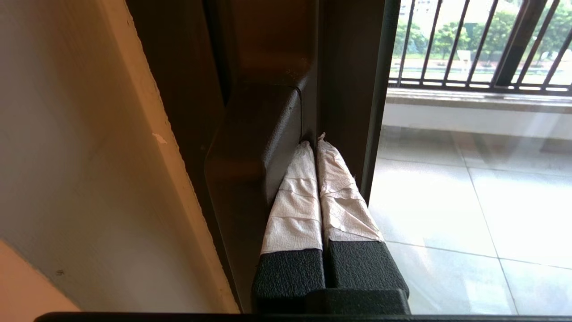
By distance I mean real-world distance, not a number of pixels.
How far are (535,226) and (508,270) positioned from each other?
0.341m

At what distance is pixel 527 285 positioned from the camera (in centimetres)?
114.7

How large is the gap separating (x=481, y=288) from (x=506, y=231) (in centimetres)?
37.3

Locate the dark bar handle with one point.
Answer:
[254, 147]

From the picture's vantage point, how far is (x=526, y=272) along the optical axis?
3.912 ft

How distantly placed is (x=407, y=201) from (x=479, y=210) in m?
0.350

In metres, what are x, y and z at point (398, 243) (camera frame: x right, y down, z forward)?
(0.516, 0.357, 1.327)

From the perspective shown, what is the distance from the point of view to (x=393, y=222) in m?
1.437

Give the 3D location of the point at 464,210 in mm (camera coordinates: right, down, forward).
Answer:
(905, 232, 1468)

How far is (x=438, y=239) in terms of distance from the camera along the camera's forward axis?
134.2cm

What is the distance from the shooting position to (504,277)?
1179mm

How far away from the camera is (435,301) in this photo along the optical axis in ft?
3.641

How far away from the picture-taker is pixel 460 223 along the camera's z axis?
1.408 meters

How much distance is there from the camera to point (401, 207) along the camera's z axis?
58.34 inches

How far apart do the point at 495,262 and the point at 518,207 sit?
41.4 cm
